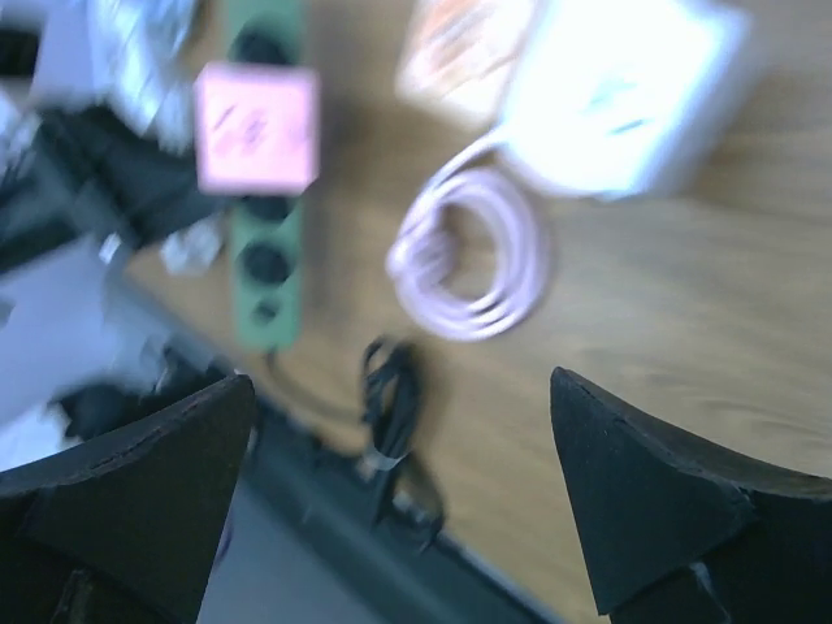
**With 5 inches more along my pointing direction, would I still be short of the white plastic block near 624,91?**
No.

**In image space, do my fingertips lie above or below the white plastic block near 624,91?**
Below.

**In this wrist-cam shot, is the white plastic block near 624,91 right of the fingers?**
Yes.

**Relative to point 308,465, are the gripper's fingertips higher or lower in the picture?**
Higher.

